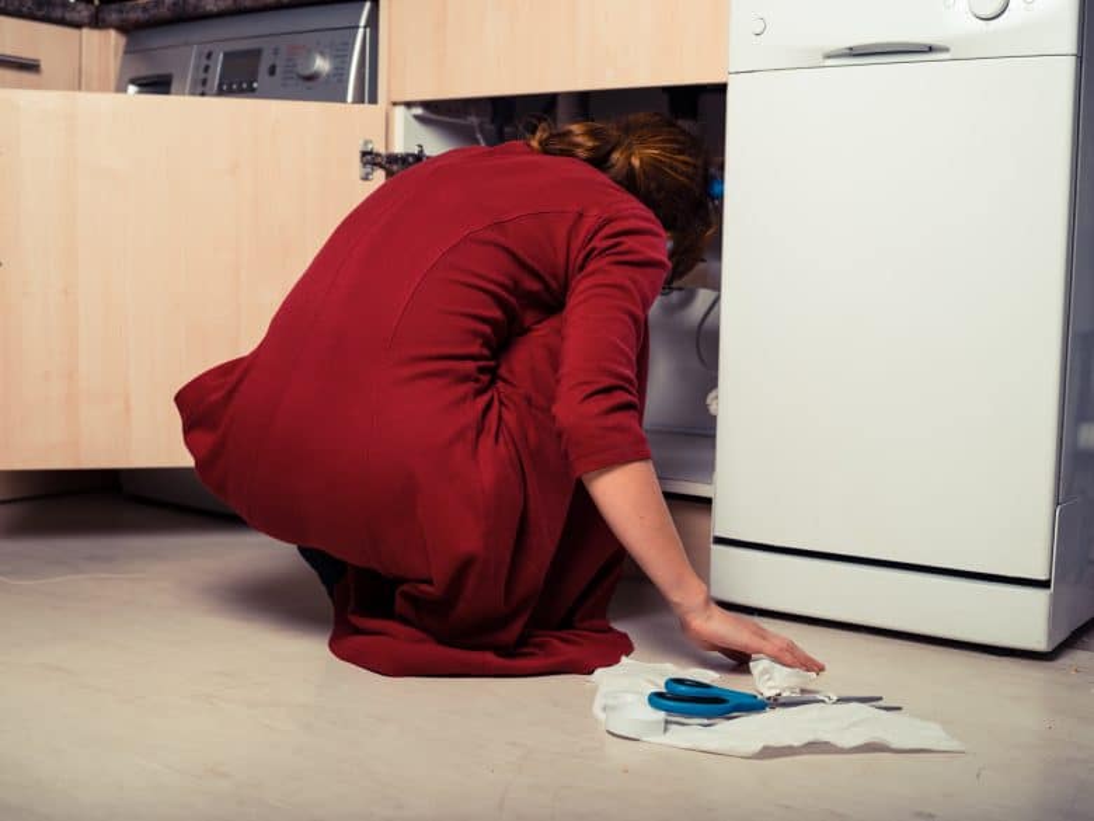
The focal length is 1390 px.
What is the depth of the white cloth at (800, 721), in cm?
133.2
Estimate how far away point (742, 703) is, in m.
1.354
